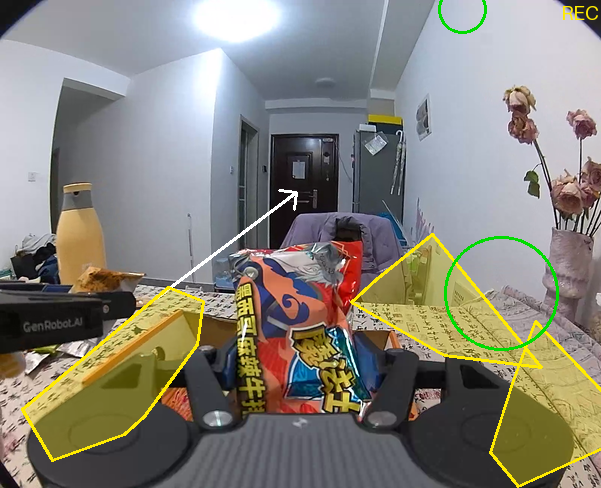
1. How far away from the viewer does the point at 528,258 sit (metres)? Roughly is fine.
0.7 metres
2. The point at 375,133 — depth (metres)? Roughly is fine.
2.7 metres
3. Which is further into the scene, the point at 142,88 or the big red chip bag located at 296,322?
The point at 142,88
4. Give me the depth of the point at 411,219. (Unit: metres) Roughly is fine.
2.5 metres
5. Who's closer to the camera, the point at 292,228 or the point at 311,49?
The point at 292,228
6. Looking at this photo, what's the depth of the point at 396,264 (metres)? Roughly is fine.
1.2 metres
